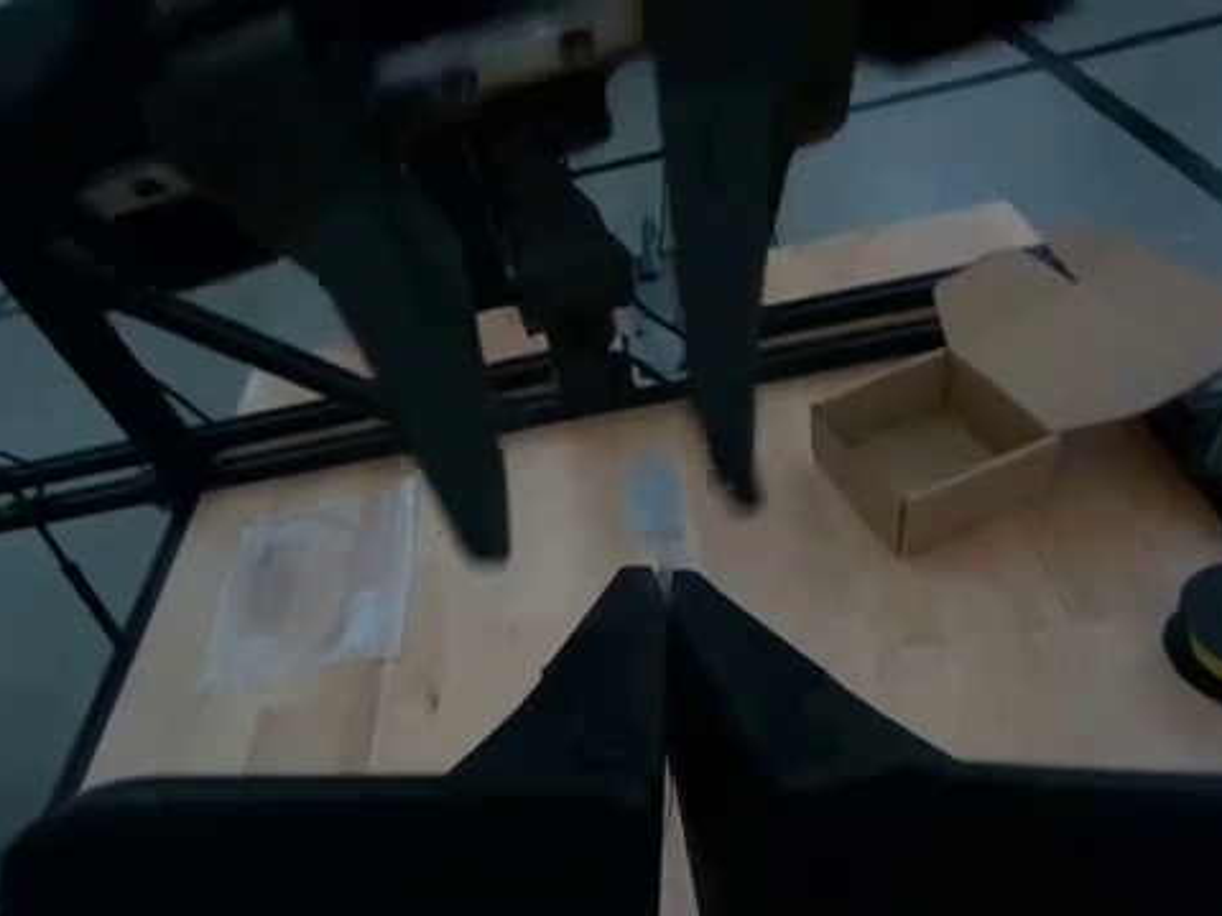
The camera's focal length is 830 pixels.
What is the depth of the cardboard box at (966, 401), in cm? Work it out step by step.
Physical size: about 26.4 cm
Endpoints: (827, 474), (1205, 277)
Apparent size = sqrt((1205 - 827)^2 + (474 - 277)^2) = 426 px
Distance from the camera = focal length * physical size / apparent size = 830 * 26.4 / 426 = 51.4 cm
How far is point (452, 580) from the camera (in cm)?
58.2
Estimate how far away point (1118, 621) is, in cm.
44.7
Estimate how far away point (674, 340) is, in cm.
67.2
